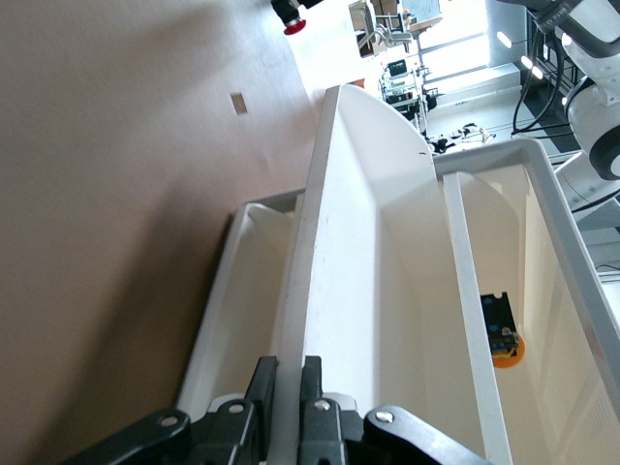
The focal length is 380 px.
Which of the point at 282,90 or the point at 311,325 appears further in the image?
the point at 282,90

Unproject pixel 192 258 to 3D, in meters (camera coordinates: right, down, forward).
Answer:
(-0.104, 0.019, 0.324)

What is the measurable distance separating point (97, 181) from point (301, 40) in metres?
0.60

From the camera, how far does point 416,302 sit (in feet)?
1.12

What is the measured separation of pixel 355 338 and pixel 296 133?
0.45 meters

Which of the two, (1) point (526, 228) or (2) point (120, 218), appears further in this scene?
(1) point (526, 228)

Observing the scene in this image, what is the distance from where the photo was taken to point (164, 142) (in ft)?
1.02

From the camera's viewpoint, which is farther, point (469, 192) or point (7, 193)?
point (469, 192)

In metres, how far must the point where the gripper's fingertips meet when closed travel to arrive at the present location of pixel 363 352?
0.09

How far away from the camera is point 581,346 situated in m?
0.24

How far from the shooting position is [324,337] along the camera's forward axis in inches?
8.11

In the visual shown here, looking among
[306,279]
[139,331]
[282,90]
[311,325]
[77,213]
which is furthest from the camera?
[282,90]

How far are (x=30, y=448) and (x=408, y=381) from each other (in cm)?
22.7

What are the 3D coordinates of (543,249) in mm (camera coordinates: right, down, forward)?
(185, 10, 298)

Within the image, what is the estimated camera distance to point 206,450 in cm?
9.1

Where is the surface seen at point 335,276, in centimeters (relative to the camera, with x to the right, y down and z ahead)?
(1.4, 2.5, 23.7)

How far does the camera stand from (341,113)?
28.5cm

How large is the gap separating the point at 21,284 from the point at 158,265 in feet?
0.32

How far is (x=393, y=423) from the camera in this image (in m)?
0.11

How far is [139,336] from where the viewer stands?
258 mm

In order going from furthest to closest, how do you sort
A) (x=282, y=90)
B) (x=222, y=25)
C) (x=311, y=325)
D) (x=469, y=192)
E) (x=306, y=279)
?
(x=282, y=90) > (x=222, y=25) > (x=469, y=192) > (x=311, y=325) > (x=306, y=279)

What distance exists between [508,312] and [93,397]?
0.29 meters

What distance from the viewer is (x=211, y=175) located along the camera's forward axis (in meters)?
0.37

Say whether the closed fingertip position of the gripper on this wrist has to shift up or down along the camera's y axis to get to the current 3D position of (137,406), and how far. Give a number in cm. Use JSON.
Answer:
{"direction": "down", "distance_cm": 5.1}

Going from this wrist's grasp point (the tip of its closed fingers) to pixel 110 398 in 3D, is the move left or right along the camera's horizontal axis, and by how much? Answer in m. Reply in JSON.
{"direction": "left", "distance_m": 0.115}

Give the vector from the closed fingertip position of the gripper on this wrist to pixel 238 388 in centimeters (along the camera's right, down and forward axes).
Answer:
(-5.2, 6.5, 14.7)

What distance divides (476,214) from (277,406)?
275mm
